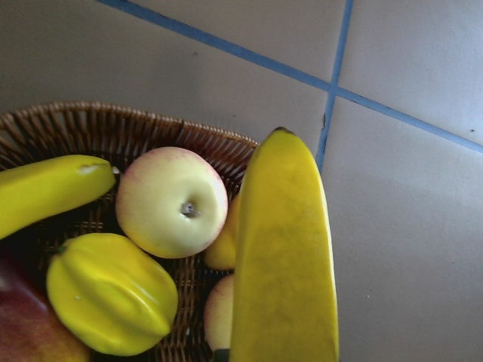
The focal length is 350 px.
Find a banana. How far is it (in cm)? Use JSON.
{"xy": [39, 190], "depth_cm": 21.4}
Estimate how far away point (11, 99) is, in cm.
25.3
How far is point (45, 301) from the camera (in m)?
0.221
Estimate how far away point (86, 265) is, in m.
0.224
